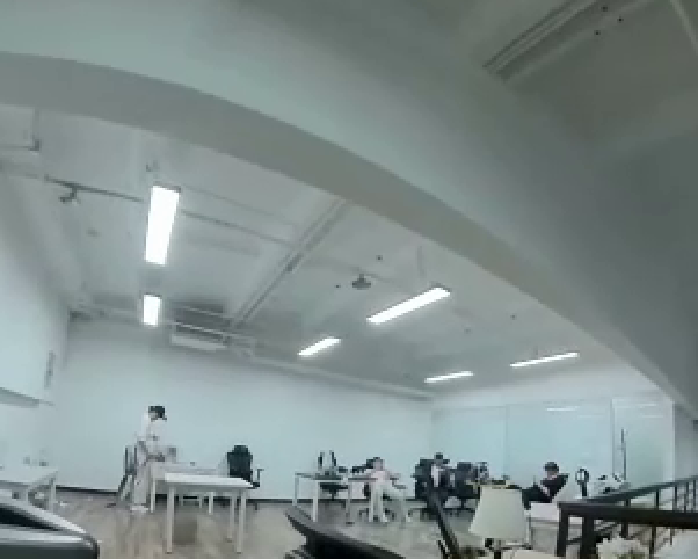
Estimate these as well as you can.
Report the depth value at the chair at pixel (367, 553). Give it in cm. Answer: That's 27.4 cm.
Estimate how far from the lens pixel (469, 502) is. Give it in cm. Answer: I'd say 524.6 cm.
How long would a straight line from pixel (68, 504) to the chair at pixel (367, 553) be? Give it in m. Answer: It's about 5.250 m.
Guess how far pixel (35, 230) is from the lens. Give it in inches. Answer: Around 117.4 in.
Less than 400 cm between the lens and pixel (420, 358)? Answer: No.
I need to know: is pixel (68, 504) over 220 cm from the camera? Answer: Yes.
